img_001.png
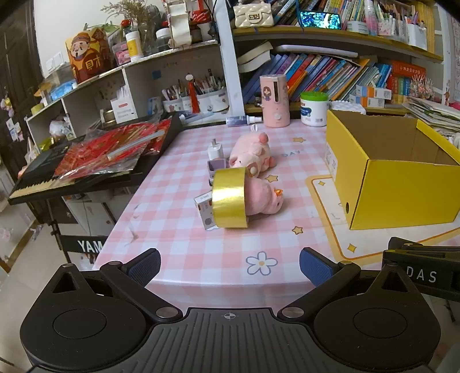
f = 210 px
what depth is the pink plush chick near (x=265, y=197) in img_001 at 304 mm
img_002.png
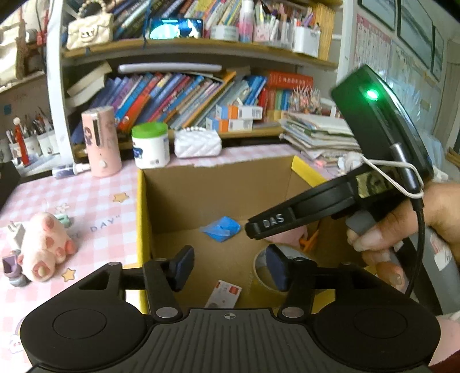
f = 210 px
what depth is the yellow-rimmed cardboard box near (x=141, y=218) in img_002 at 191 mm
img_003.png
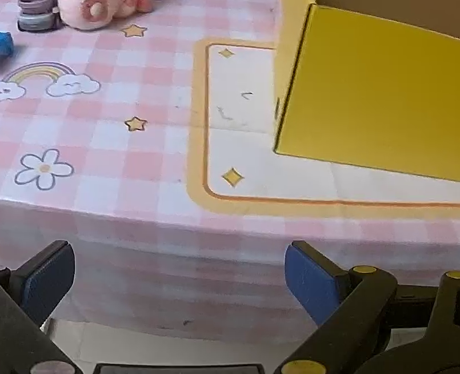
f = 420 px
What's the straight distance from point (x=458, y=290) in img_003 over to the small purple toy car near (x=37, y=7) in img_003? 424 mm
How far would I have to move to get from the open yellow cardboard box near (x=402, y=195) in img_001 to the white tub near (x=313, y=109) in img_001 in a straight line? 453 mm
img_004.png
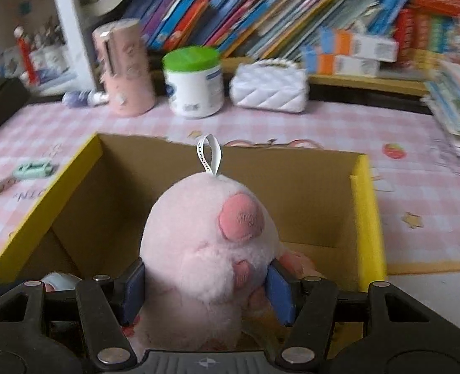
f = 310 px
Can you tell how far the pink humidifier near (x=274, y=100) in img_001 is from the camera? 595 mm
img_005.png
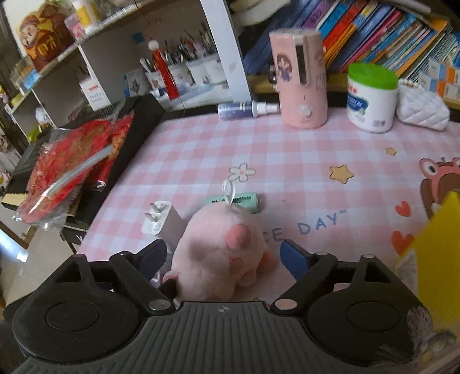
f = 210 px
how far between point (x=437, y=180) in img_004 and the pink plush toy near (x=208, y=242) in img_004 416 mm
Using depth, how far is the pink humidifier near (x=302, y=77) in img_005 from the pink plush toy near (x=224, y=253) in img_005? 270 mm
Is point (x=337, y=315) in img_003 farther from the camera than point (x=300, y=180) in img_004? no
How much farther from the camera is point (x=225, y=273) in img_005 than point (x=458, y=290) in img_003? 83 mm
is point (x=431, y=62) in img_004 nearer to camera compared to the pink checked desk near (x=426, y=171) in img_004 no
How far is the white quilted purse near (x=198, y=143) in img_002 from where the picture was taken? 552 mm
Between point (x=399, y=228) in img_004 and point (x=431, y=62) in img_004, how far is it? 489 mm
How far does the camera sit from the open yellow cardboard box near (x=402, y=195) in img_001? 229 mm
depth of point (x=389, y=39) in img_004 502 mm
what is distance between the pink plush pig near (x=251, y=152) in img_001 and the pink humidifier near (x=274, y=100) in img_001 293 mm
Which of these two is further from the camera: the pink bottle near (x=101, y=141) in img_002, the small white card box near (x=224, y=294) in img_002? the pink bottle
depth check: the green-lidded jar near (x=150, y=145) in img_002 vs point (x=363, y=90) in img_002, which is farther the green-lidded jar near (x=150, y=145) in img_002
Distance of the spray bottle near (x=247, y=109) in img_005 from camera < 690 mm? yes
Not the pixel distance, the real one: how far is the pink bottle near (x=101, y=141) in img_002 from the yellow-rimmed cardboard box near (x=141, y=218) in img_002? 353 mm
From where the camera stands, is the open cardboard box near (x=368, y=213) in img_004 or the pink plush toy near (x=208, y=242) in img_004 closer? the pink plush toy
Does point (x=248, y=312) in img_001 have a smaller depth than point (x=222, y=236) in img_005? yes
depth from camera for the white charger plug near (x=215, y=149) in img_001 452 mm
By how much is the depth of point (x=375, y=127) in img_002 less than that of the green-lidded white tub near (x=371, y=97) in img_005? 136 mm
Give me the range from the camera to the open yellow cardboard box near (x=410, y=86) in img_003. 260 mm
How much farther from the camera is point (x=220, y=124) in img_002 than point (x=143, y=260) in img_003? 367 mm
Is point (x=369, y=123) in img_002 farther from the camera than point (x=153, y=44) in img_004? no
